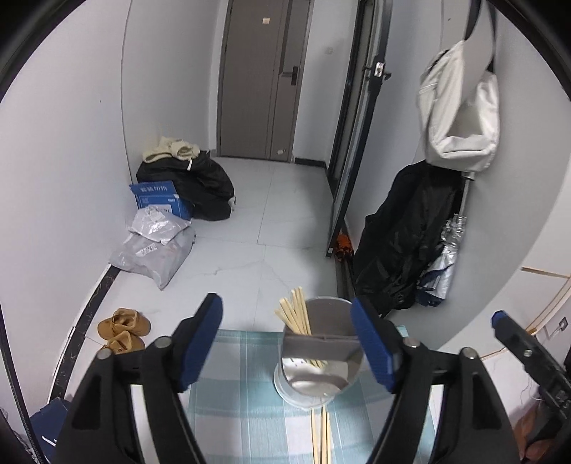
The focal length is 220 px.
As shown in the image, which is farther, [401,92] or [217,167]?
[217,167]

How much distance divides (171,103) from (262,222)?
111.3 cm

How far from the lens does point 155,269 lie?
0.856 m

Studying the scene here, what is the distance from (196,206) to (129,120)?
0.664 metres

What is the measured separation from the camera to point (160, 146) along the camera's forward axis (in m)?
1.094

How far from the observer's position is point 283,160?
2363 millimetres

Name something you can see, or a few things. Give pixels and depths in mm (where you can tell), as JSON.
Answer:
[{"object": "pale tiled floor", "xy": [277, 220], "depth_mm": 1450}, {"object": "black coat", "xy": [402, 242], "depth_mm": 437}, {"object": "blue cardboard box", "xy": [160, 199], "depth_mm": 1057}, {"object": "folded silver umbrella", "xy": [443, 260], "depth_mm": 389}, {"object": "white garment", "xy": [460, 103]}, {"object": "checked tablecloth", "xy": [242, 388], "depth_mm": 309}]

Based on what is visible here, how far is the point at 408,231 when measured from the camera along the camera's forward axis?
42.0 centimetres

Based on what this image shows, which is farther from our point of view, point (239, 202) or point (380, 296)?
point (239, 202)

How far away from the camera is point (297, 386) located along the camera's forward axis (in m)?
0.238

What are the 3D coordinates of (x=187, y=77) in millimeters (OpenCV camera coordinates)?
(-778, -1320, 1251)

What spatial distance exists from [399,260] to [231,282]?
30.23 inches

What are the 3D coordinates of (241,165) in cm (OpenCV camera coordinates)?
(-45.5, -80.8, 215.7)

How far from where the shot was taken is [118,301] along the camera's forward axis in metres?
0.798

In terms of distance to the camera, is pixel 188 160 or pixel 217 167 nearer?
pixel 188 160

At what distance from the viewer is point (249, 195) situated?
1.671m

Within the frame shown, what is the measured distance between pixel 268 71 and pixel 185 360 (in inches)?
94.94

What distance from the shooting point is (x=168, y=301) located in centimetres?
86.5
